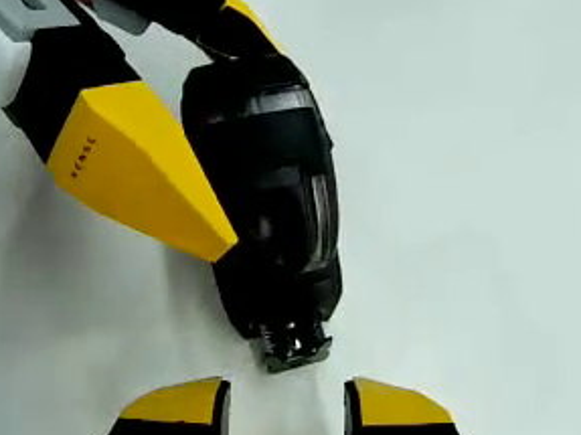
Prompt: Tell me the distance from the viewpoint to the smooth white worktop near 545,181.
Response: 22.1 cm

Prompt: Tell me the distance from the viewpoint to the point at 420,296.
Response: 18.3 cm

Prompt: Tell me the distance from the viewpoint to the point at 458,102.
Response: 25.7 cm

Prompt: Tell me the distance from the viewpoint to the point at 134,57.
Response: 29.4 cm

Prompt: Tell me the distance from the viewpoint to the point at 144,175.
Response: 9.1 cm

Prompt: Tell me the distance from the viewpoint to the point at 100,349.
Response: 16.7 cm

